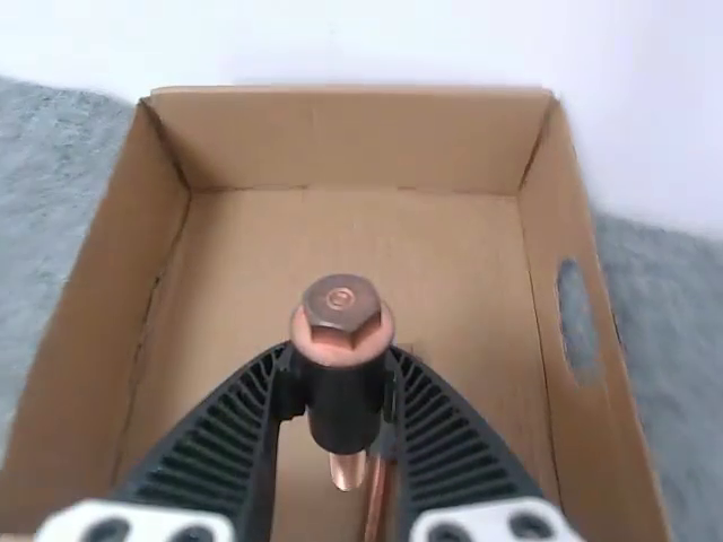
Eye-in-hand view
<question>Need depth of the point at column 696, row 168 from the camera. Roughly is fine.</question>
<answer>10 inches</answer>
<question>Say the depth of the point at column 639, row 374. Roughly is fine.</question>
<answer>9 inches</answer>
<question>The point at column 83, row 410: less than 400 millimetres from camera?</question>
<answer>yes</answer>
